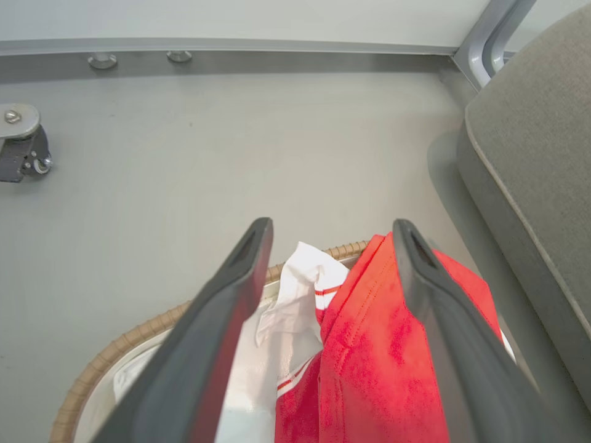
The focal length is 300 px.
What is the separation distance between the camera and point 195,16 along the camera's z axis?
0.40 m

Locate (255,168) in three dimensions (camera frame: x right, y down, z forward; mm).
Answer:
(-57, -79, 444)

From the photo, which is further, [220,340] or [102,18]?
[102,18]

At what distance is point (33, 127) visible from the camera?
32.9 centimetres

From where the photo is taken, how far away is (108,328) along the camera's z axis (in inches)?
12.94

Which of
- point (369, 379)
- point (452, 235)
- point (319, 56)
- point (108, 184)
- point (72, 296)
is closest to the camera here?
point (369, 379)

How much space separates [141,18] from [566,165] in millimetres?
534

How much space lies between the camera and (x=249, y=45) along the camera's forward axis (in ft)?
1.50

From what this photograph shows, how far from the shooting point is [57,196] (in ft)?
1.23

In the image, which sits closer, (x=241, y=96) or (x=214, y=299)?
(x=214, y=299)

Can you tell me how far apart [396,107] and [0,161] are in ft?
1.91

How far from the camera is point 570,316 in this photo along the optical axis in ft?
1.04

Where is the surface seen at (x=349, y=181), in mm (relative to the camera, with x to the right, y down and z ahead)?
(86, -64, 466)

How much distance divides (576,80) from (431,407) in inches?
13.55

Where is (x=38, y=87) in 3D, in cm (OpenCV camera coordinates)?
(-36.4, -19.1, 43.5)

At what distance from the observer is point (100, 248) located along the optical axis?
361 millimetres

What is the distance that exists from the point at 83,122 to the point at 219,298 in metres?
0.47

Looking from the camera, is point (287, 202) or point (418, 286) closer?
point (418, 286)

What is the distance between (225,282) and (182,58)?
1.741 feet

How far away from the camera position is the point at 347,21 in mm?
462

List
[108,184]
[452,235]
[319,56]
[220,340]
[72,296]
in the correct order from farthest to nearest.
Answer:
[319,56] → [452,235] → [108,184] → [72,296] → [220,340]

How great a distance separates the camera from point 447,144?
54.5cm

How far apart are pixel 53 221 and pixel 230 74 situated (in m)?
0.34
